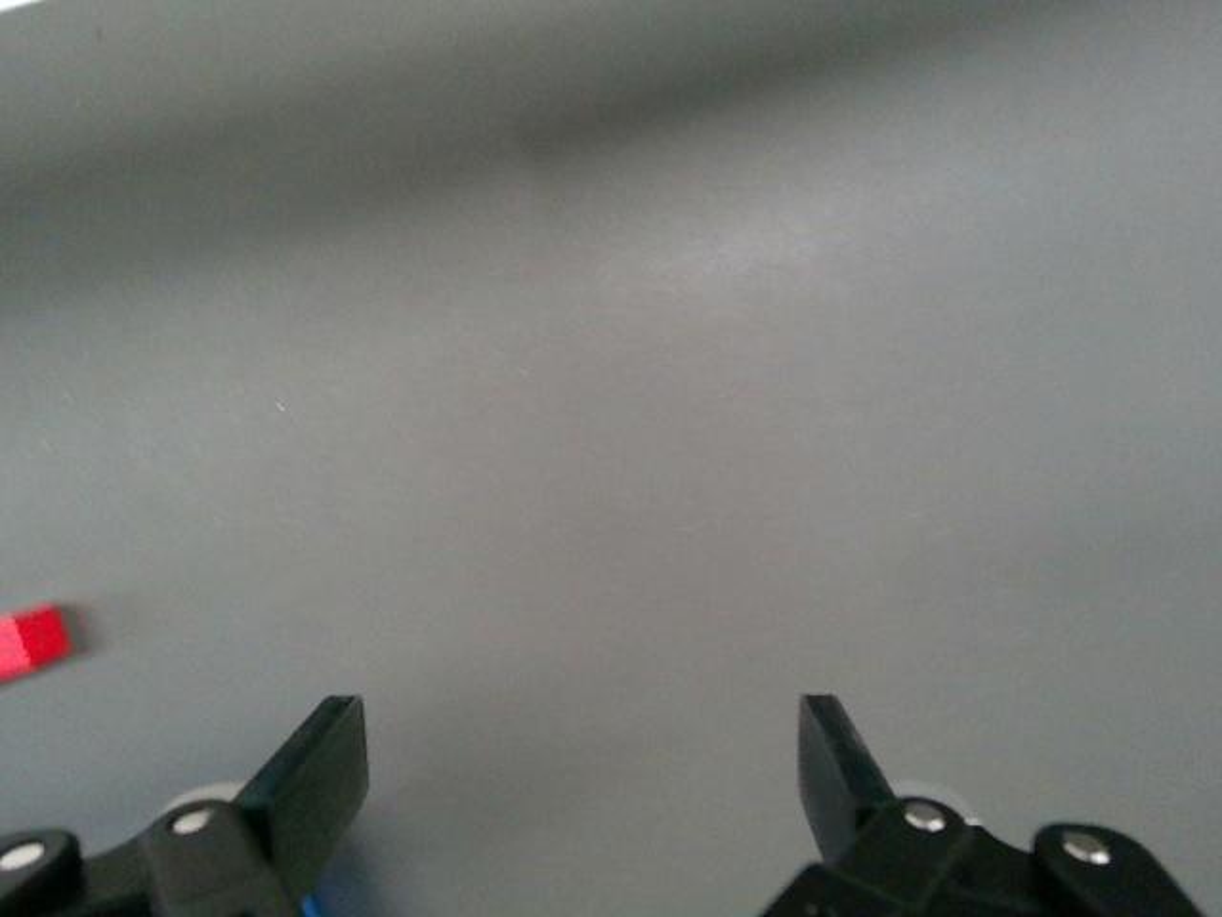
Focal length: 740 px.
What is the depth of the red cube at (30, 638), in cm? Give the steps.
True size ≈ 4.3 cm
Edge pixels: (24, 610), (37, 670)
Apparent size = √((37 − 24)² + (670 − 610)²) = 61 px
Distance = focal length × true size / apparent size = 740 × 4.3 / 61 = 52.2 cm
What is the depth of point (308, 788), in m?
0.125
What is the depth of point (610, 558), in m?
0.530
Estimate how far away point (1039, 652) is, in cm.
53.8
